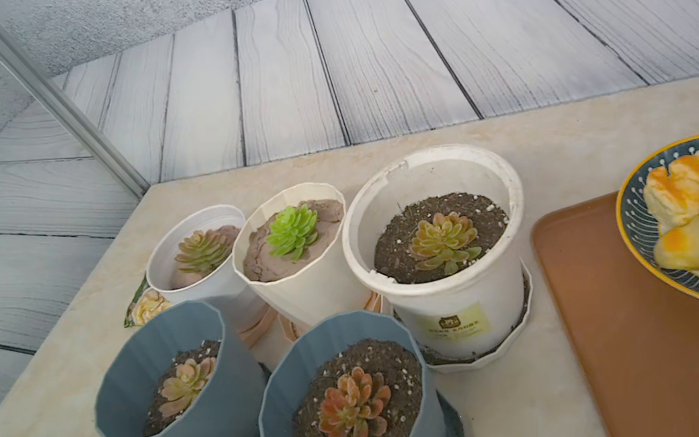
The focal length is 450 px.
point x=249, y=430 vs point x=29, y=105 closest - Point x=249, y=430
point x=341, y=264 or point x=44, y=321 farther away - Point x=44, y=321
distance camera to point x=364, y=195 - 44.0 cm
